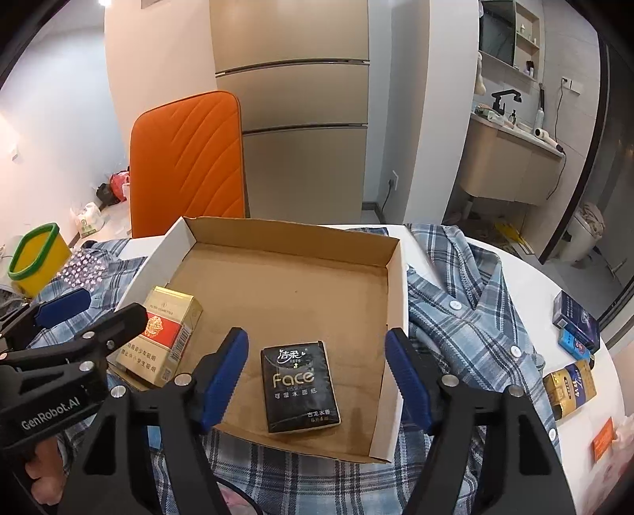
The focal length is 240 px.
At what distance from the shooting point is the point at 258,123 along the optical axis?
72.1 cm

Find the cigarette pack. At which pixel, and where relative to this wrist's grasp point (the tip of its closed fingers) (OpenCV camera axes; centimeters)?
[162, 337], offset (-12.9, 2.1, 3.7)

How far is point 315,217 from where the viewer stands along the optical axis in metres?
1.032

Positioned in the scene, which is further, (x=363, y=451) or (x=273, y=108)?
(x=273, y=108)

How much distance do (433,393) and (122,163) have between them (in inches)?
135.14

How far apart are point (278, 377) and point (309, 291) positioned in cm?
9.1

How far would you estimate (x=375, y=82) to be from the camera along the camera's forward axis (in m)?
1.008

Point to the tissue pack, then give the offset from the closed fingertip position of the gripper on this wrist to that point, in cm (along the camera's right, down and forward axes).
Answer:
(300, 386), offset (-1.2, 4.3, 1.8)

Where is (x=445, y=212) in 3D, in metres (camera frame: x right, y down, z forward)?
(0.925, -0.395, 1.541)

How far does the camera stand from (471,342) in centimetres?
15.8

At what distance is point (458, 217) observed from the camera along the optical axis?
1.528 metres

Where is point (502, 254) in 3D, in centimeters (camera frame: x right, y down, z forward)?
(26.3, -1.9, 27.2)

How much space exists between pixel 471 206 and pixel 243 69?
1729 mm

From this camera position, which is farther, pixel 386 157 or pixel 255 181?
pixel 386 157

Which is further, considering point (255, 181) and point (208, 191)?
point (255, 181)

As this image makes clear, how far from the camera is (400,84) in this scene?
0.883 metres

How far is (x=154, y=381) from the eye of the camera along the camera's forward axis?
0.141 meters

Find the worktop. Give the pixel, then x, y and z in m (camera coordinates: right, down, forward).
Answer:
(522,277), at (0.277, 0.014, 0.240)

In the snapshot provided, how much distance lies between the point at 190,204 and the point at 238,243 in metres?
0.317

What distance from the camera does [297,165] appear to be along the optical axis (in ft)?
2.797
